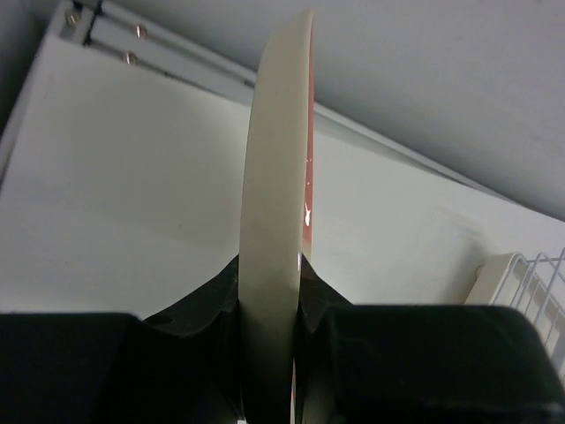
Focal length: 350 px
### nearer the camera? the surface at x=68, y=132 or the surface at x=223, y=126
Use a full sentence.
Of the surface at x=68, y=132 and the surface at x=223, y=126, the one in front from the camera's view is the surface at x=68, y=132.

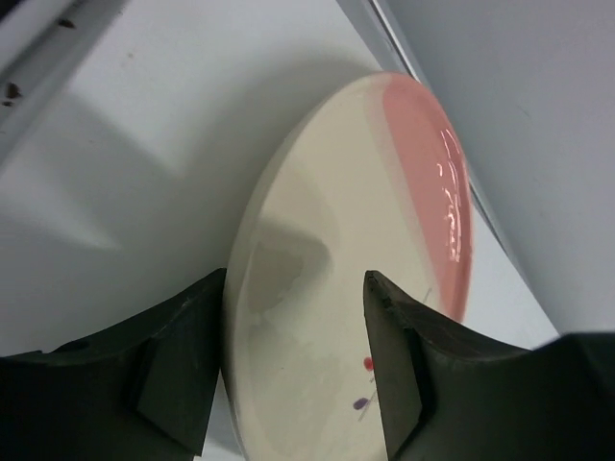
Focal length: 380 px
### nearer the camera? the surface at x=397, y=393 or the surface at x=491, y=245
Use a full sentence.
Of the surface at x=397, y=393 and the surface at x=491, y=245, the one in front from the camera's view is the surface at x=397, y=393.

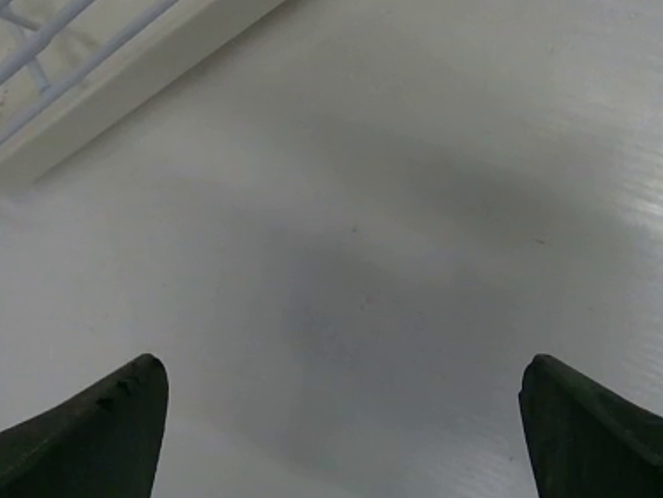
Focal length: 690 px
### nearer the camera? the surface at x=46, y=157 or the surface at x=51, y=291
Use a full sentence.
Of the surface at x=46, y=157 and the surface at x=51, y=291, the one in front from the camera's view is the surface at x=46, y=157.

